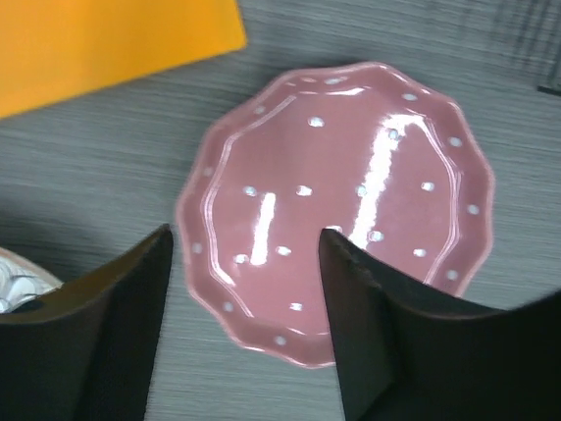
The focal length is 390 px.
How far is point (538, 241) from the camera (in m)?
0.273
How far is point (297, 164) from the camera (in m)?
0.237
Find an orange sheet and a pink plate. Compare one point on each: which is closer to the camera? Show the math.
Orange sheet: at (46, 26), depth ≈ 20.9 cm
Pink plate: at (353, 150), depth ≈ 23.8 cm
Compare the depths: 20.9 < 23.8
Answer: orange sheet
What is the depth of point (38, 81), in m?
0.215
